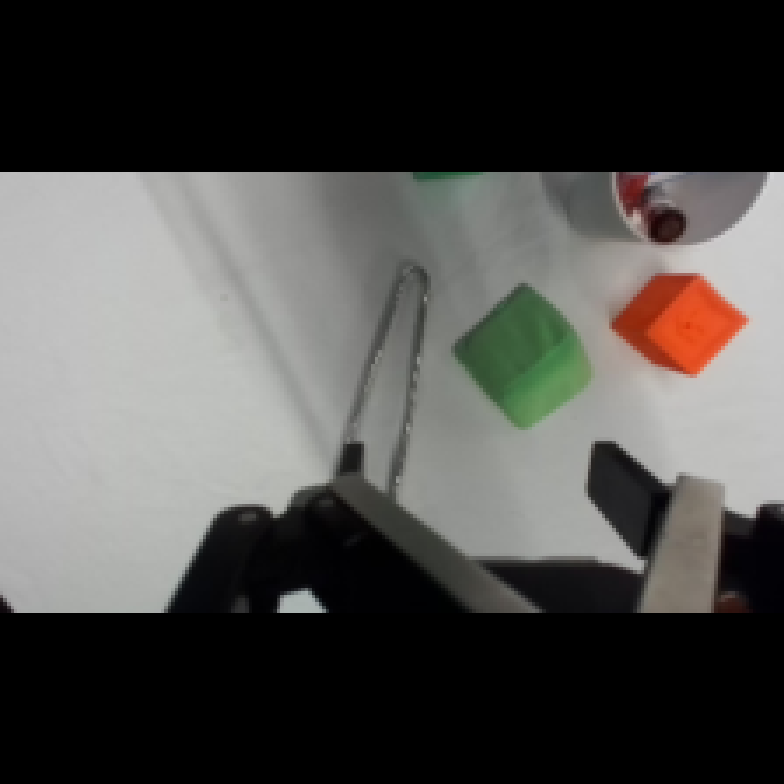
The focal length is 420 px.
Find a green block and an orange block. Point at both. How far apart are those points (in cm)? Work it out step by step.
Green block: at (530, 362), depth ≈ 34.2 cm
Orange block: at (680, 323), depth ≈ 32.9 cm
Gap in the image plane ≈ 11.6 cm
Depth gap = 34.2 - 32.9 = 1.3 cm
Distance = √(gap in the image plane² + depth gap²) = √(11.6² + 1.3²) = 11.7 cm
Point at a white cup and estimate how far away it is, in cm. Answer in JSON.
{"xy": [715, 201], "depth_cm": 28.2}
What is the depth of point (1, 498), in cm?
41.3
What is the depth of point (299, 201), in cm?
34.9
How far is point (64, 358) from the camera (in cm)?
37.9
